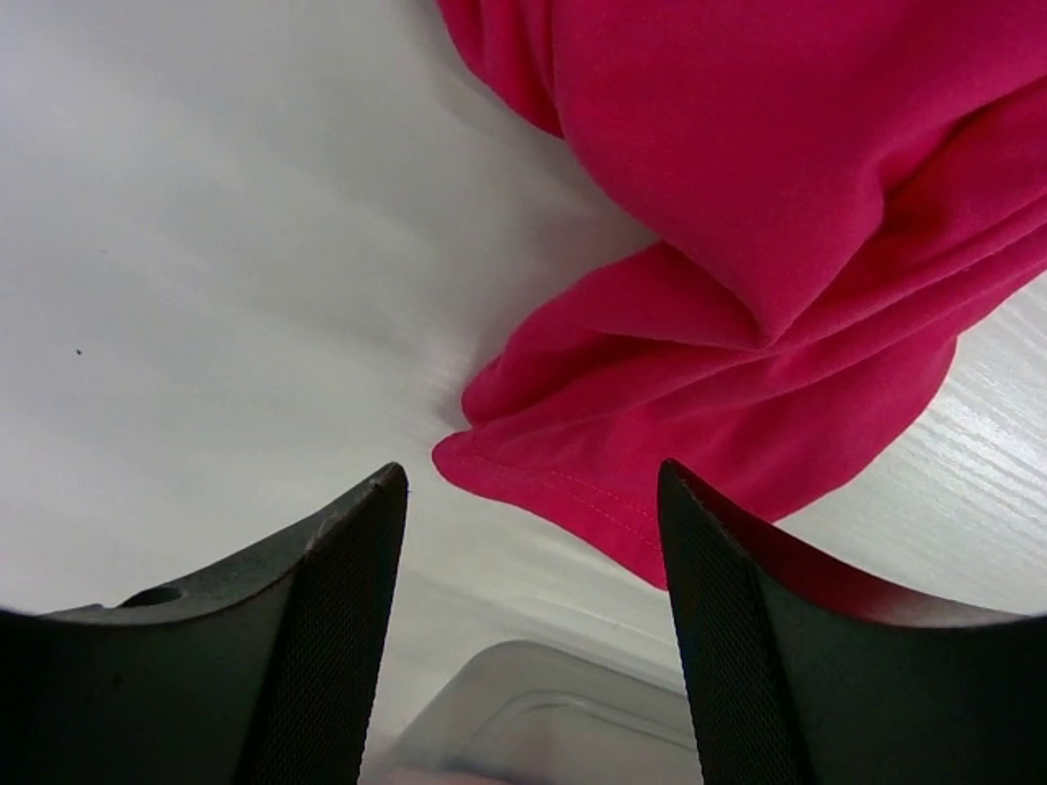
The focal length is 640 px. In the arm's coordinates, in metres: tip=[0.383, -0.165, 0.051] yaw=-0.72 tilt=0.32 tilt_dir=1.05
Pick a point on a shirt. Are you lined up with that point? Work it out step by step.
Shirt: at (769, 246)
Where the gripper would land: (532, 418)
Offset right in the image ≈ 0.047 m
Offset up in the image ≈ 0.054 m
Image right, in the arm's axes = (cos(yaw), sin(yaw)) = (cos(-0.72), sin(-0.72)) = (0.752, -0.659)
Image up, in the arm's axes = (-sin(yaw), cos(yaw)) = (0.659, 0.752)
Move = offset right × image right + offset up × image up = 0.047 × (0.752, -0.659) + 0.054 × (0.659, 0.752) = (0.071, 0.010) m
New position = tip + move = (0.383, -0.165) + (0.071, 0.010) = (0.454, -0.155) m
Distance to move = √(0.071² + 0.010²) = 0.072 m
Lined up (within 0.02 m)? 0.072 ≥ 0.02, so no
